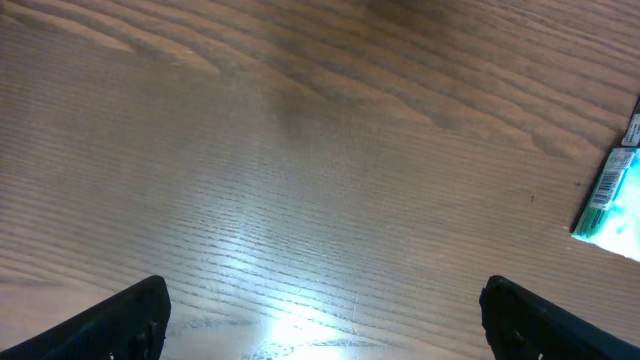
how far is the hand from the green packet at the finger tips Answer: Approximately 0.250 m.
